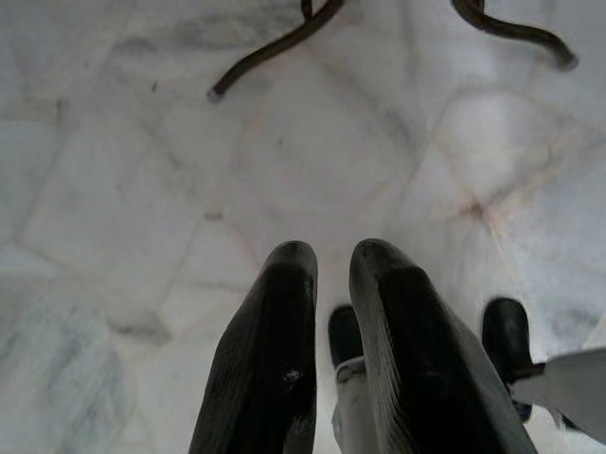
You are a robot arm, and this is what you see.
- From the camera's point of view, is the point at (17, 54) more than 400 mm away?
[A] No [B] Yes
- B
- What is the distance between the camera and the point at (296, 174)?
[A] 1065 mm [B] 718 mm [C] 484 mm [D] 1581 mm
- B
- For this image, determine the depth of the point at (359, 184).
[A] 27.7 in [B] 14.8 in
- A
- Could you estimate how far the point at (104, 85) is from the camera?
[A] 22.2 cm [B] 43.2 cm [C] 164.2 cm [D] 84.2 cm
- D
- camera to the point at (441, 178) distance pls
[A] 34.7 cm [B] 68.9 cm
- B
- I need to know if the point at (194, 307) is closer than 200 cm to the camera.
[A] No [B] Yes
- B
